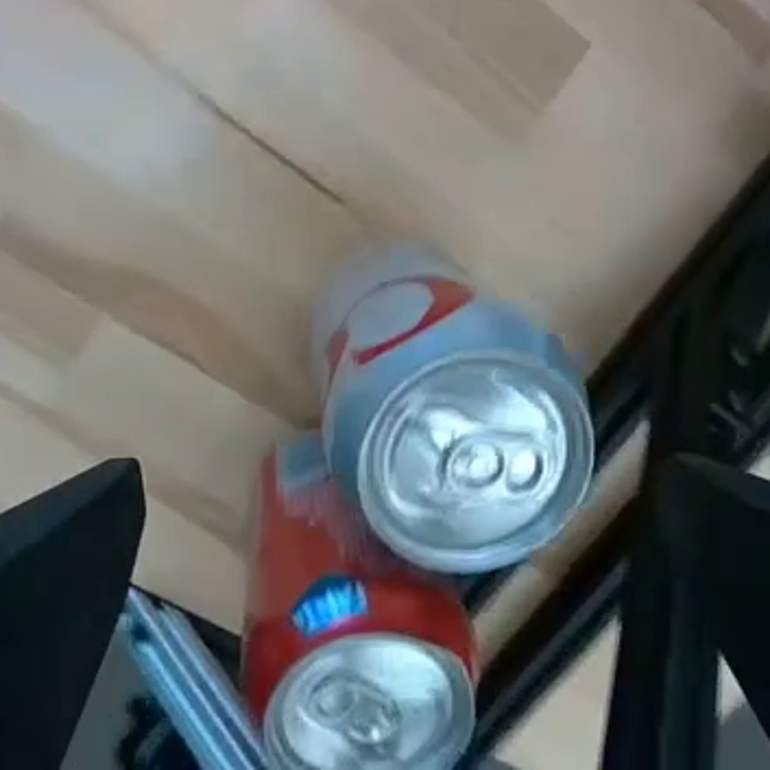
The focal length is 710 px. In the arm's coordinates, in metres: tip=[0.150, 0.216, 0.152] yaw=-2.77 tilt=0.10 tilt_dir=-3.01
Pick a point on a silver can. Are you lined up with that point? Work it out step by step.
Silver can: pixel (454, 439)
Going straight down, the gripper lands at: (373, 364)
Error right in the picture ~ 0.016 m
Error up in the picture ~ -0.014 m
Picture right, in the arm's axes = (cos(yaw), sin(yaw)) = (cos(-2.77), sin(-2.77)) = (-0.932, -0.363)
Picture up, in the arm's axes = (-sin(yaw), cos(yaw)) = (0.363, -0.932)
Move = error right * picture right + error up * picture up = 0.016 * (-0.932, -0.363) + (-0.014) * (0.363, -0.932) = (-0.020, 0.007) m
Goal = tip + move = (0.150, 0.216) + (-0.020, 0.007) = (0.130, 0.223) m
Length of the move = sqrt((-0.020)**2 + 0.007**2) = 0.021 m
Lined up (within 0.02 m)? 0.021 >= 0.02, so no
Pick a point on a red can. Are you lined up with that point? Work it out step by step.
Red can: pixel (350, 662)
Going straight down, the gripper lands at: (373, 364)
Error right in the picture ~ -0.006 m
Error up in the picture ~ -0.072 m
Picture right, in the arm's axes = (cos(yaw), sin(yaw)) = (cos(-2.77), sin(-2.77)) = (-0.932, -0.363)
Picture up, in the arm's axes = (-sin(yaw), cos(yaw)) = (0.363, -0.932)
Move = error right * picture right + error up * picture up = -0.006 * (-0.932, -0.363) + (-0.072) * (0.363, -0.932) = (-0.021, 0.069) m
Goal = tip + move = (0.150, 0.216) + (-0.021, 0.069) = (0.129, 0.285) m
Length of the move = sqrt((-0.021)**2 + 0.069**2) = 0.072 m
Lined up (within 0.02 m)? 0.072 >= 0.02, so no
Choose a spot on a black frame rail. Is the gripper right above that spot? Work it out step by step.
Black frame rail: pixel (749, 269)
Going straight down, the gripper lands at: (373, 364)
Error right in the picture ~ 0.144 m
Error up in the picture ~ 0.001 m
Picture right, in the arm's axes = (cos(yaw), sin(yaw)) = (cos(-2.77), sin(-2.77)) = (-0.932, -0.363)
Picture up, in the arm's axes = (-sin(yaw), cos(yaw)) = (0.363, -0.932)
Move = error right * picture right + error up * picture up = 0.144 * (-0.932, -0.363) + 0.001 * (0.363, -0.932) = (-0.134, -0.053) m
Goal = tip + move = (0.150, 0.216) + (-0.134, -0.053) = (0.016, 0.163) m
Length of the move = sqrt((-0.134)**2 + (-0.053)**2) = 0.144 m
Lined up (within 0.02 m)? 0.144 >= 0.02, so no
